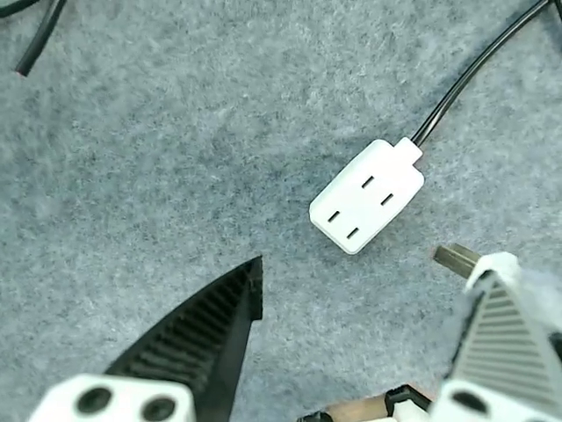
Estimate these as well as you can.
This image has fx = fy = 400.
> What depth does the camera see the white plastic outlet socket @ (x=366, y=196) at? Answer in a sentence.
The white plastic outlet socket @ (x=366, y=196) has a depth from the camera of 17.6 cm.
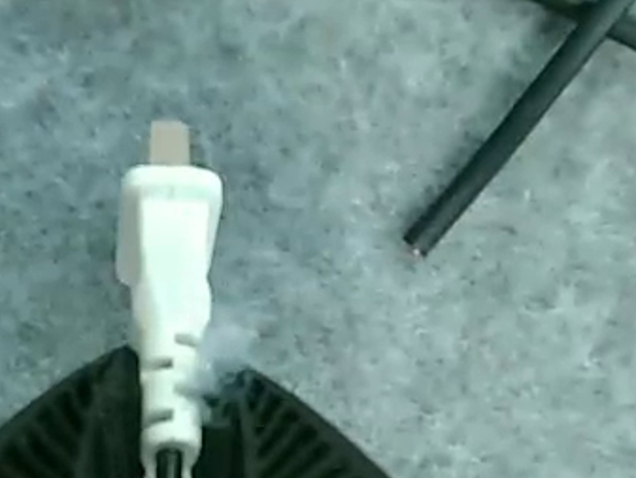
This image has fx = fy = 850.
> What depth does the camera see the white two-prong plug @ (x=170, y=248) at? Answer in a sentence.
The white two-prong plug @ (x=170, y=248) has a depth from the camera of 12.0 cm.
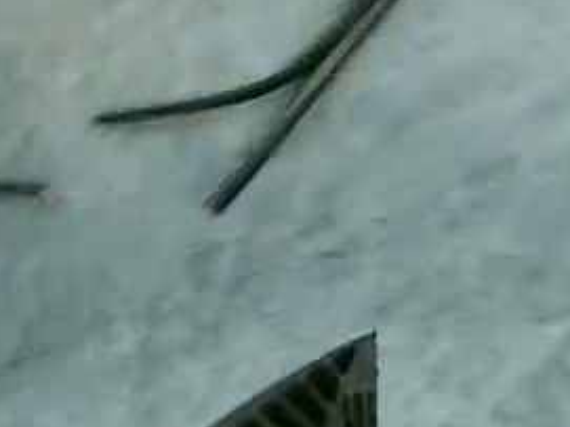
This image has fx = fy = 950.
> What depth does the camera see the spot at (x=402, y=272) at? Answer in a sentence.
The spot at (x=402, y=272) has a depth from the camera of 23.5 cm.
